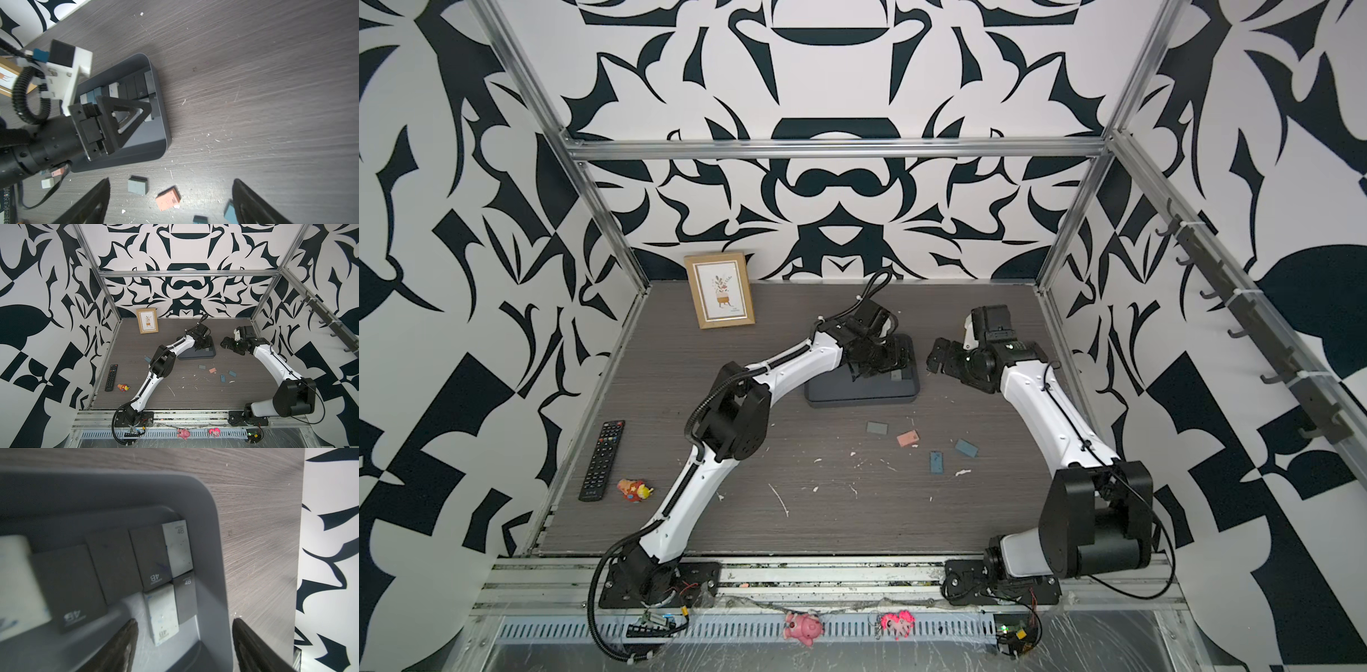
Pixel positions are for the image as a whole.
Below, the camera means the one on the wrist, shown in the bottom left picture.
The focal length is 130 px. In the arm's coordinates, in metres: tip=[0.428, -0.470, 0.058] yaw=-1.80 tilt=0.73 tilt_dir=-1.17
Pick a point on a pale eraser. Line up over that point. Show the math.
Pale eraser: pixel (163, 618)
Where the gripper would land: (172, 617)
Error right in the image ≈ -0.008 m
Error up in the image ≈ 0.001 m
Image right, in the arm's axes = (cos(yaw), sin(yaw)) = (cos(-1.80), sin(-1.80)) = (-0.227, -0.974)
Image up, in the arm's axes = (-sin(yaw), cos(yaw)) = (0.974, -0.227)
Move = error right · image right + error up · image up = -0.008 · (-0.227, -0.974) + 0.001 · (0.974, -0.227) = (0.003, 0.008) m
New position = tip + move = (0.428, -0.470) + (0.003, 0.008) = (0.431, -0.462) m
Length of the move = √(0.003² + 0.008²) = 0.009 m
Lined up before the move (within 0.02 m)? 0.009 < 0.02, so yes
